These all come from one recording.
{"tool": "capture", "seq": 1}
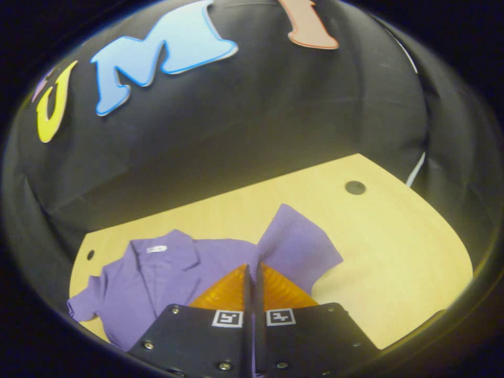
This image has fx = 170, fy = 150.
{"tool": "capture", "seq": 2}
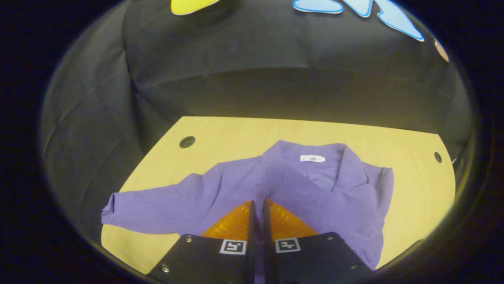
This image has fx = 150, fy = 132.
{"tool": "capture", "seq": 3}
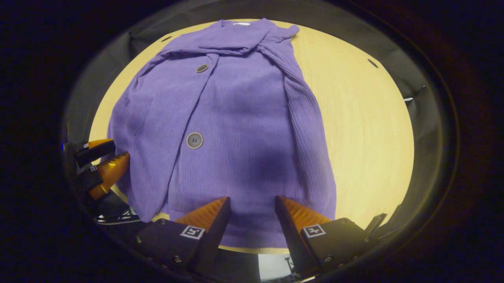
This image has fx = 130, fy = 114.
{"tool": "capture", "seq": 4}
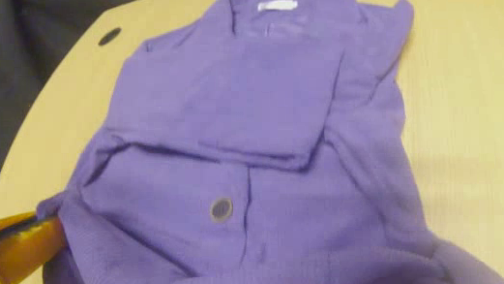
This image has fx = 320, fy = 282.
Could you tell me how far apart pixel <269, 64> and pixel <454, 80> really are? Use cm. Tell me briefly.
Best guess: 18.9 cm.
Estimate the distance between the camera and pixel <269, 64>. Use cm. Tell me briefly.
About 29.8 cm.
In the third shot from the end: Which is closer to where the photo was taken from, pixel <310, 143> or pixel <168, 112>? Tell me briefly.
Pixel <310, 143> is the nearer one.
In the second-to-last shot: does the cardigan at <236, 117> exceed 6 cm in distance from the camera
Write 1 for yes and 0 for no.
1
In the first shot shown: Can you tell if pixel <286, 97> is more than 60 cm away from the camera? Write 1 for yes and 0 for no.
0
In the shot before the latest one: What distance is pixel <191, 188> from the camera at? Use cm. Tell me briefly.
12.6 cm.
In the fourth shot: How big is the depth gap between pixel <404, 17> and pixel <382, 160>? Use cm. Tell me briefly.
7.4 cm, approximately.
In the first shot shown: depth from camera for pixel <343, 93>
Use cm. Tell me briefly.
34.4 cm from the camera.
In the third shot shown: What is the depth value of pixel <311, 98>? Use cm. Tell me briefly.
Roughly 13.0 cm from the viewpoint.
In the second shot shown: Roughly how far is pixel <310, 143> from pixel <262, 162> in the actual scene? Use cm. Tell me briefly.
That's roughly 13.9 cm.
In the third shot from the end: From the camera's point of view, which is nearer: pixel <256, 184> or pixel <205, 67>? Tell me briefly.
I'd say pixel <256, 184>.
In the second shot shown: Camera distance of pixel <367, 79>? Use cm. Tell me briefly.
Depth: 24.8 cm.
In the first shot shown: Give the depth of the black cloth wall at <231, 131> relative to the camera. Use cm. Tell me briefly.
I'd estimate 37.2 cm.
